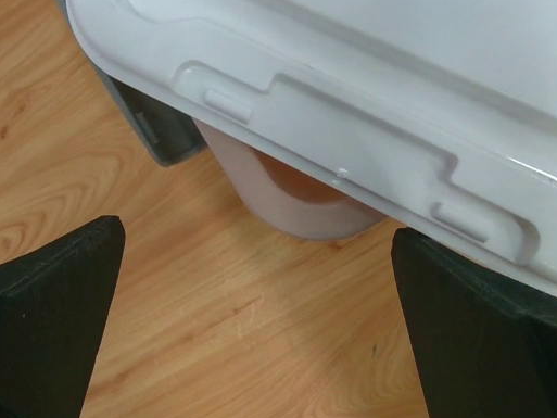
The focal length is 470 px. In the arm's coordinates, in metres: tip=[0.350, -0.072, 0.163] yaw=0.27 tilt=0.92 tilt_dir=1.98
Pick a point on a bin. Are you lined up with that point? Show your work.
Bin: pixel (300, 209)
Going straight down, the gripper lands at: (301, 214)
Gap right in the image ≈ 0.014 m
Gap up in the image ≈ 0.008 m
Image right, in the arm's axes = (cos(yaw), sin(yaw)) = (cos(0.27), sin(0.27)) = (0.964, 0.267)
Image up, in the arm's axes = (-sin(yaw), cos(yaw)) = (-0.267, 0.964)
Move = gap right * image right + gap up * image up = 0.014 * (0.964, 0.267) + 0.008 * (-0.267, 0.964) = (0.011, 0.011) m
Goal = tip + move = (0.350, -0.072) + (0.011, 0.011) = (0.361, -0.061) m
Length of the move = sqrt(0.011^2 + 0.011^2) = 0.016 m
Lined up (within 0.02 m)? 0.016 < 0.02, so yes
